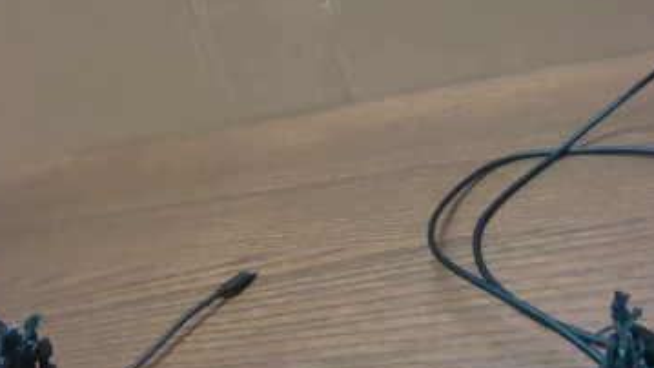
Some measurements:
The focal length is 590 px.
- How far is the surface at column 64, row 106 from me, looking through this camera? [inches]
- 29.2 in.
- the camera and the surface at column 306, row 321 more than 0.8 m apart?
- No.
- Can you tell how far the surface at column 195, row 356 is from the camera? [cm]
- 38.0 cm.
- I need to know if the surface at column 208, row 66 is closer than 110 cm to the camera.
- Yes.
